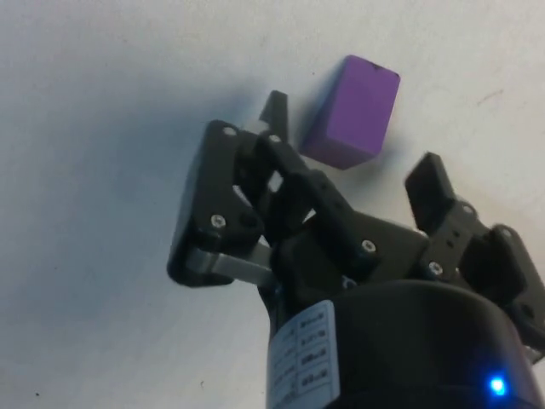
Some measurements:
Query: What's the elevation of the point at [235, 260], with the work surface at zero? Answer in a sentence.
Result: Its height is 0.133 m.
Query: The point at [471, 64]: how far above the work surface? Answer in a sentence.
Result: It's 0.000 m up.
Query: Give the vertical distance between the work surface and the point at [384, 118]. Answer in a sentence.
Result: Its height is 0.019 m.
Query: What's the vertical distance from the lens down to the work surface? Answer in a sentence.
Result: The camera is at 0.244 m.
